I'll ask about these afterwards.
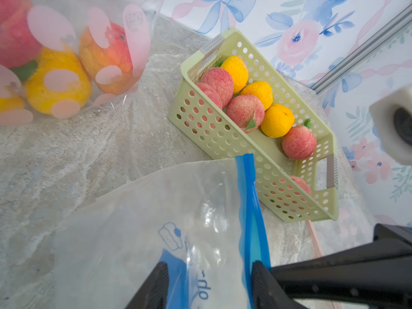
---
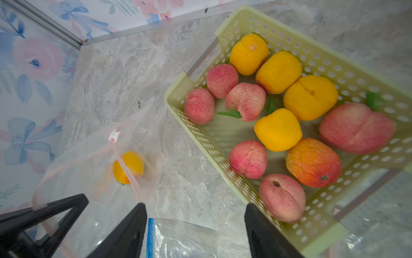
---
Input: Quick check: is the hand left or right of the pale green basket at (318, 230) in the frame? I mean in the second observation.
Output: Left
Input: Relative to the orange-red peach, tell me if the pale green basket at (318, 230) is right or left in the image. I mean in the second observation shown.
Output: Right
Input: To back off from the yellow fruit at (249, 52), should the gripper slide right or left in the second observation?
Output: Left
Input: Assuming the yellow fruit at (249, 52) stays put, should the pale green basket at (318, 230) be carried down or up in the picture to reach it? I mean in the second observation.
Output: Up
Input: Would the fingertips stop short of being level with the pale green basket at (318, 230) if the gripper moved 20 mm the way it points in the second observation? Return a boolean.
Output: True
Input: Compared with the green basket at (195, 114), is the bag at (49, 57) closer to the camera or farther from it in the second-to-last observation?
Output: Closer
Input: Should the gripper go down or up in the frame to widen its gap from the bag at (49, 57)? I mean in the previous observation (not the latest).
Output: Down
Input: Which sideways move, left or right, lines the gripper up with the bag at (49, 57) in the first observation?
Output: Left
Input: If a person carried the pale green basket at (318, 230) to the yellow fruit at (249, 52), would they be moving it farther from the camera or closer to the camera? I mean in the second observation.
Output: Farther
